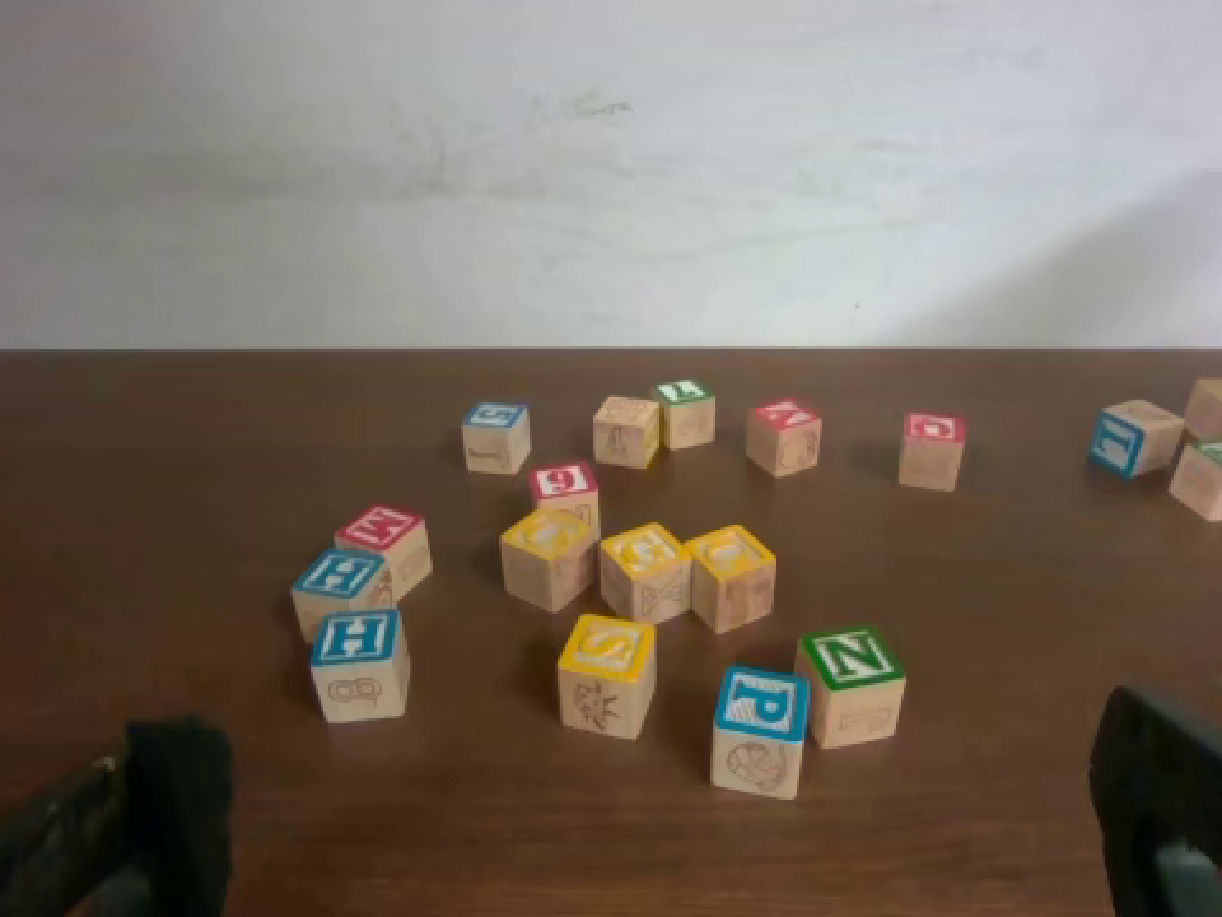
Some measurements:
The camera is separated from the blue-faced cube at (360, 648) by 30.7 centimetres.
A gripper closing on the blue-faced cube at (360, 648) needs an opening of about 3.4 centimetres.
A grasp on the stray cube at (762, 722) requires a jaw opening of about 2.8 centimetres.
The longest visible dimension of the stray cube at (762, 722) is 4.1 centimetres.
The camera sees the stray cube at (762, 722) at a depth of 27.7 centimetres.
